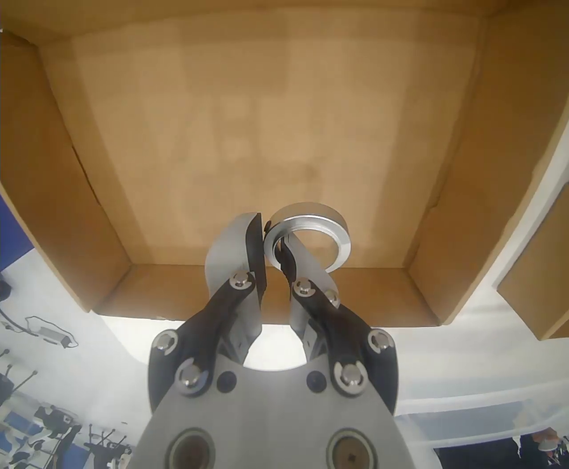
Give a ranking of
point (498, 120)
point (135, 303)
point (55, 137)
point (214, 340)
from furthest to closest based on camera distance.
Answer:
point (135, 303)
point (55, 137)
point (498, 120)
point (214, 340)

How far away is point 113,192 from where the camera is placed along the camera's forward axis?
0.196m

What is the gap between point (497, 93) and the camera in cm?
11.4

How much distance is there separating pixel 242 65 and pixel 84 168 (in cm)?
16.2

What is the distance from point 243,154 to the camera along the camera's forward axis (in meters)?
0.171

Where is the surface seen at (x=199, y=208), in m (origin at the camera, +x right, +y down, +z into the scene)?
(-0.073, -0.025, 0.201)

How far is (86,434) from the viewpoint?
2.800 m

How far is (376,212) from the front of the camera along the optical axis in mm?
188

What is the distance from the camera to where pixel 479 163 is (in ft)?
0.432

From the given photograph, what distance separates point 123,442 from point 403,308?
4.909m

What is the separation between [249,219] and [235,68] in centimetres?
10.6

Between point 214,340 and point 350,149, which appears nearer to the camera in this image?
point 214,340

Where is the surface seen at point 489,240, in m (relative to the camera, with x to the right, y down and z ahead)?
(0.134, 0.003, 0.126)

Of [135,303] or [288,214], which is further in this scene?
[135,303]

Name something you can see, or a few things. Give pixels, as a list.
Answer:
- metal ring (306, 214)

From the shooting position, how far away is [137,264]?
236 millimetres

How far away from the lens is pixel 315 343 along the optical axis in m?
0.083

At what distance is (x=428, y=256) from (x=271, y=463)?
199 mm
